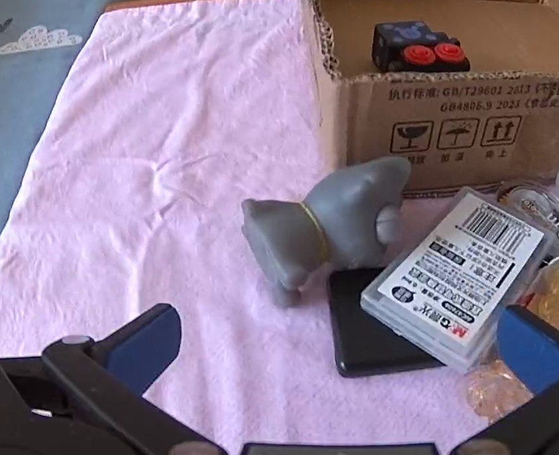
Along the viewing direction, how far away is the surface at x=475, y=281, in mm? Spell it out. two hundred one millimetres
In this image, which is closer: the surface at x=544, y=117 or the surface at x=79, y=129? the surface at x=544, y=117
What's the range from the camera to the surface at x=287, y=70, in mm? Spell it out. three hundred forty-eight millimetres
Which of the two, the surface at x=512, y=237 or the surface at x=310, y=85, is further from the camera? the surface at x=310, y=85
